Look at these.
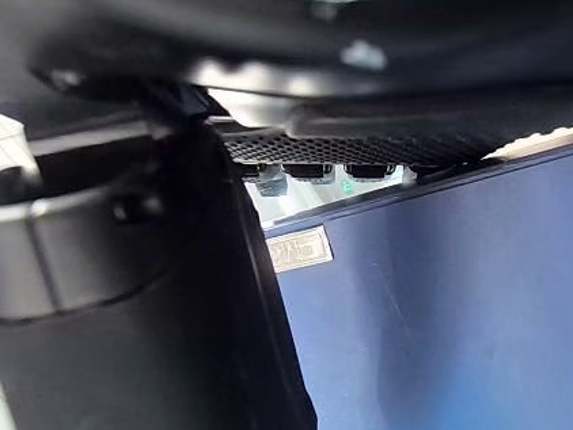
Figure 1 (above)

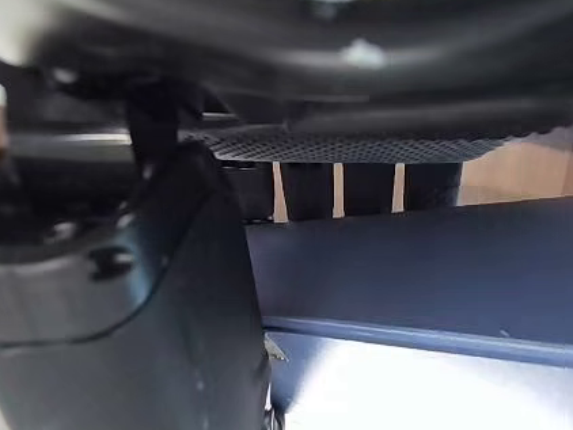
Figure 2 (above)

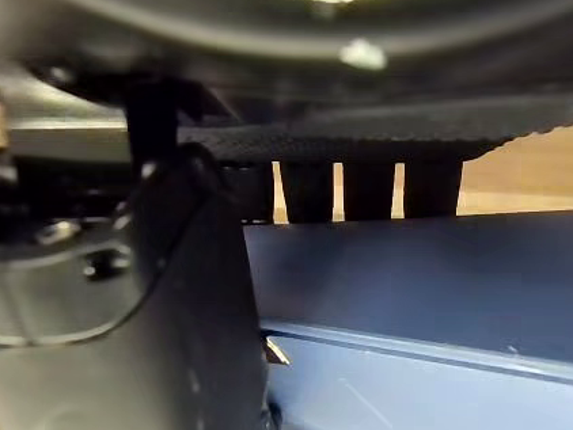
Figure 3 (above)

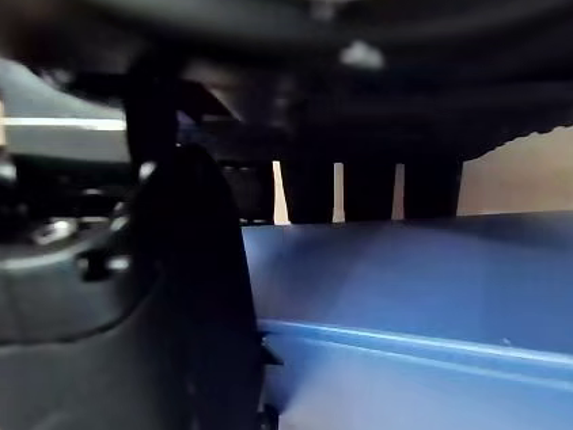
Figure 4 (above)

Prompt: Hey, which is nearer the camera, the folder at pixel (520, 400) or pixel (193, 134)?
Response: folder at pixel (520, 400)

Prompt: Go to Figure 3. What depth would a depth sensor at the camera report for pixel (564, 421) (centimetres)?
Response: 6.3

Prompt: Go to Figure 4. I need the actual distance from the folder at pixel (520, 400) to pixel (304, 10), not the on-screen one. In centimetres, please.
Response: 6.3

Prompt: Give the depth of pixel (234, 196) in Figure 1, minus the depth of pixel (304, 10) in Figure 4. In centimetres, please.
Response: 2.9

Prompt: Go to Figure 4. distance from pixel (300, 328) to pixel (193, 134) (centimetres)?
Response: 4.3

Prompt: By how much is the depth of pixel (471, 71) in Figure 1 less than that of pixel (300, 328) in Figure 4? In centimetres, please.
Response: 2.0

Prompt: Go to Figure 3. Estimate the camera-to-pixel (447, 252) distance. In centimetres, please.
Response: 8.7

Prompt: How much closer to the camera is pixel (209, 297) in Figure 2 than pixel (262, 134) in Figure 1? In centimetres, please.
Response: 2.0

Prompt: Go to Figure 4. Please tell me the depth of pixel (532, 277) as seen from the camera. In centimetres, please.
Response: 6.7

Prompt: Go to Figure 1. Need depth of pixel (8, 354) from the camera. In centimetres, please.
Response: 6.4

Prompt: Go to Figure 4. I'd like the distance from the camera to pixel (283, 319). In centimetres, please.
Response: 8.0

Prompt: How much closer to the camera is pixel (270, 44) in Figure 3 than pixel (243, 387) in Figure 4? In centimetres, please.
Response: 2.1

